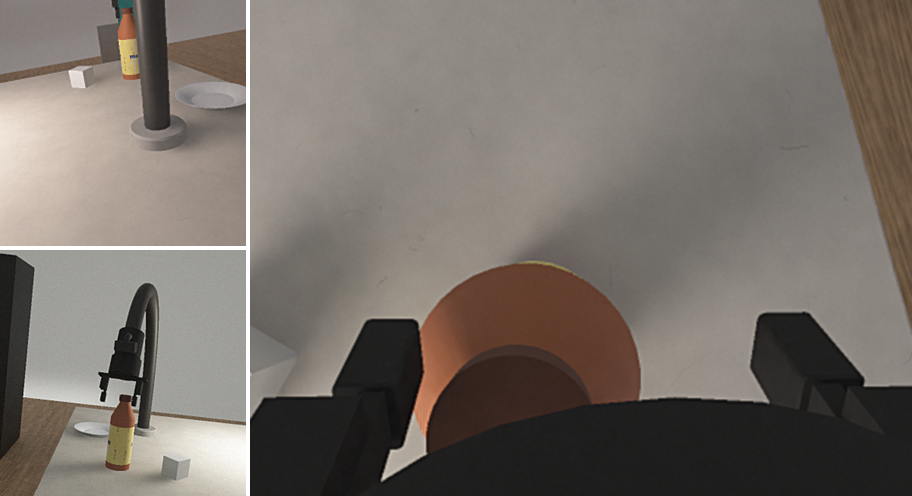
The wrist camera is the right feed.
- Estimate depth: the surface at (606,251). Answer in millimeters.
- That's 285mm.
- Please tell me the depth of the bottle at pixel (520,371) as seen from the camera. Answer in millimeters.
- About 105mm from the camera.
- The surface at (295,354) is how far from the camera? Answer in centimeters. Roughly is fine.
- Somewhere near 27cm.
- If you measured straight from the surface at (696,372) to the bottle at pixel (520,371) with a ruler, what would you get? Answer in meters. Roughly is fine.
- It comes to 0.20m.
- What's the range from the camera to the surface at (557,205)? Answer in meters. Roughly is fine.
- Around 0.28m.
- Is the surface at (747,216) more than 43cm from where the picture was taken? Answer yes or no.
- No.
